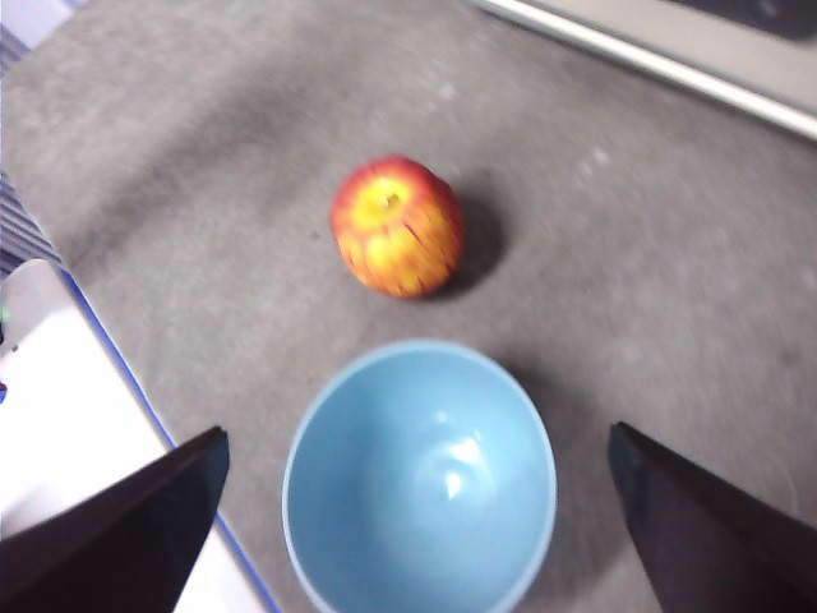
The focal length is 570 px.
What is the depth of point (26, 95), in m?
0.604
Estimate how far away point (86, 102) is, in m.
0.556
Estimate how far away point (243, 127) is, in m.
0.460
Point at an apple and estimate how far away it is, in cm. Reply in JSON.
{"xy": [396, 217], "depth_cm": 29.3}
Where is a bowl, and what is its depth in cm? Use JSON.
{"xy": [418, 505], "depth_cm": 29.0}
